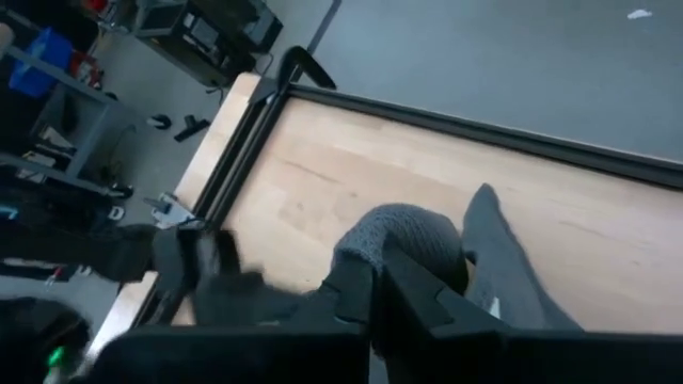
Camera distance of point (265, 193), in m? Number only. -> 0.595
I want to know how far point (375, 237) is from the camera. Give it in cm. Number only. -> 10.1
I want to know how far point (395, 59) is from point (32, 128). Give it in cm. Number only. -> 323.1
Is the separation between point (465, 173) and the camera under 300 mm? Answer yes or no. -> no
